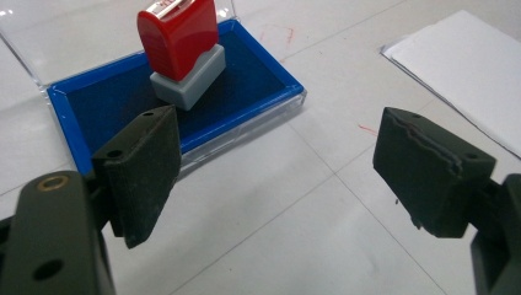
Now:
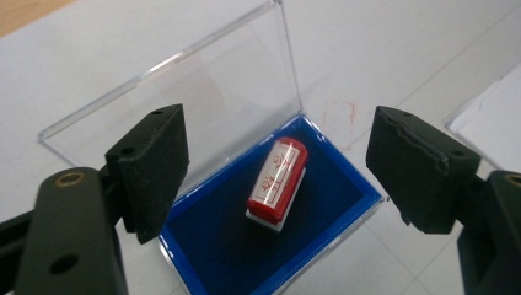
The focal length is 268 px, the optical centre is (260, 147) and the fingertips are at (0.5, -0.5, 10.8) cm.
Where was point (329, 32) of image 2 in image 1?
out of view
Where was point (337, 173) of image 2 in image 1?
[261, 68]
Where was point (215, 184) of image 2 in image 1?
[128, 67]
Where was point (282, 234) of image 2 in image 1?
[191, 112]
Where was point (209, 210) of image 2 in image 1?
[117, 87]
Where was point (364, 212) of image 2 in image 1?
[283, 99]
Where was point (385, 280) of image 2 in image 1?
[301, 173]
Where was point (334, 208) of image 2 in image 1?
[253, 94]
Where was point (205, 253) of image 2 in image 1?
[101, 122]
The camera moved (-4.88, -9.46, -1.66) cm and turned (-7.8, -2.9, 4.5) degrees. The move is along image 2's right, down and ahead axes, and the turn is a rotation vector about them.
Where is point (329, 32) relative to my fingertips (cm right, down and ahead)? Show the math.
Same point in image 1: out of view, so can't triangulate
Depth by eye ≈ 25.3 cm
Right of the camera ≈ 6.6 cm
Down from the camera ≈ -11.0 cm
From the fingertips = (right, down, depth) - fingertips = (6.6, -11.0, 25.3) - (0.5, -0.5, 10.8) = (6.1, -10.5, 14.5) cm
Between the fingers? no
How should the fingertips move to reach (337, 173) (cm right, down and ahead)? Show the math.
Same point in image 1: (261, 68)
Lens distortion: small
Without the rotation = (261, 68) rotated by (7.8, 2.9, -4.5) degrees = (267, 26)
Disparity in y = 26 - 173 = -147 px
Pixels from centre = 26 - 147 = -121 px
Depth = (focal length · move down - pixels from centre · move ahead) / disparity = (268 · (-9.46) - (-121) · (-1.66)) / (-147) = (-2535.28 - 200.86) / (-147) = -2736.14 / (-147) = 18.6 cm
Right of the camera = (x - centre x) · depth / focal length = (337 - 260) · 18.6 / 268 = 5.3 cm
Down from the camera = (y - centre y) · depth / focal length = (173 - 147) · 18.6 / 268 = 1.8 cm
From the fingertips = (right, down, depth) - fingertips = (5.3, 1.8, 18.6) - (0.5, -0.5, 10.8) = (4.8, 2.3, 7.8) cm
Between the fingers? no
